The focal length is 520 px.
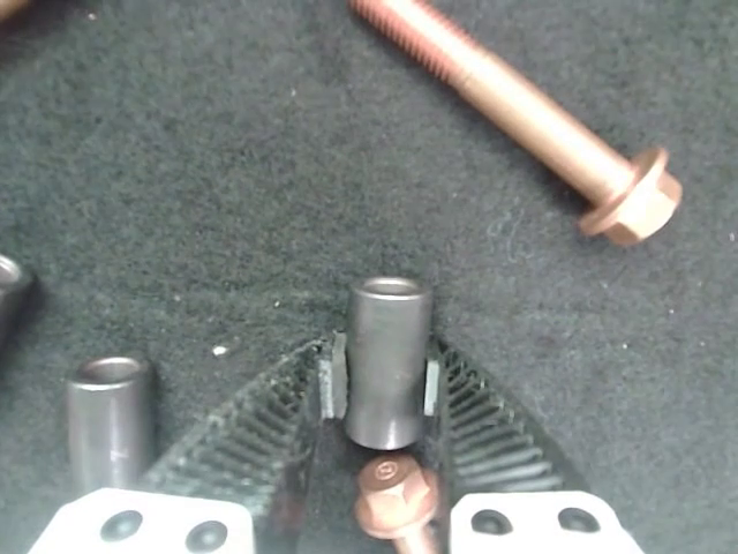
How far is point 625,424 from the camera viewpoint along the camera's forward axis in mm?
122

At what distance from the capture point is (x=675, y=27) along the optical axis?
0.333ft

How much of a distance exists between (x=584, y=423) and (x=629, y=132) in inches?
2.58

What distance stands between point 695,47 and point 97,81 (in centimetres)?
12.2

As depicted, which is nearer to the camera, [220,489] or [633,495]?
[220,489]

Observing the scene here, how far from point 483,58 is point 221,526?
0.089m

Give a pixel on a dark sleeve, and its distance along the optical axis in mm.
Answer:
(389, 364), 107 mm

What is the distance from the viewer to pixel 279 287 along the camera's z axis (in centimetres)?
11.8

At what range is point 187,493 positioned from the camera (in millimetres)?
82

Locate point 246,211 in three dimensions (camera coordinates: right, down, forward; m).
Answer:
(-0.030, -0.014, 0.115)

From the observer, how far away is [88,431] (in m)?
0.118

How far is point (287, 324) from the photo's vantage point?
0.394 feet

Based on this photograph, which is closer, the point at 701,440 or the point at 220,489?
the point at 220,489

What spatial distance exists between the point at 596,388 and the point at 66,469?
13.2cm

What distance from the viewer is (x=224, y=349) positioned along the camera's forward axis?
12.2 cm

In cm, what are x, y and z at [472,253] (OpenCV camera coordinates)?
(2.0, -0.5, 11.4)

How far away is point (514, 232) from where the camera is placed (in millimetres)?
113
